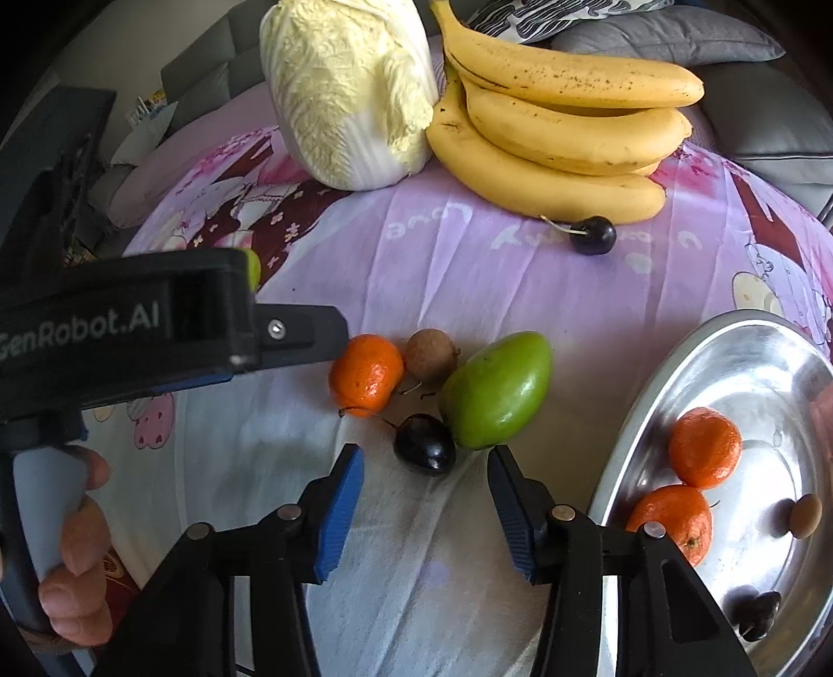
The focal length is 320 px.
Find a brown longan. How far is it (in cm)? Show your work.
Pixel: (430, 353)
Edges: (410, 377), (450, 337)
Size in pixels = √((450 - 410)² + (377 - 337)²) = 57 px
Physical size ≈ 2.4 cm
Distance = focal length · physical size / size in pixels = 320 · 2.4 / 57 = 13.5 cm
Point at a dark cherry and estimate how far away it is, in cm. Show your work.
Pixel: (425, 451)
Edges: (397, 428), (455, 460)
Size in pixels = √((455 - 397)² + (460 - 428)²) = 66 px
Physical size ≈ 2.7 cm
Distance = focal length · physical size / size in pixels = 320 · 2.7 / 66 = 13.1 cm
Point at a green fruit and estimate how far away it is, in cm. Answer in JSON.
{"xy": [497, 391], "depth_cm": 11.5}
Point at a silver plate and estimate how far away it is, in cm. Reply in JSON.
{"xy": [651, 406], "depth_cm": 9.5}
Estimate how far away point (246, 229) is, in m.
0.24
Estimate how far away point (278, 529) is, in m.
0.07
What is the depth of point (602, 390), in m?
0.13
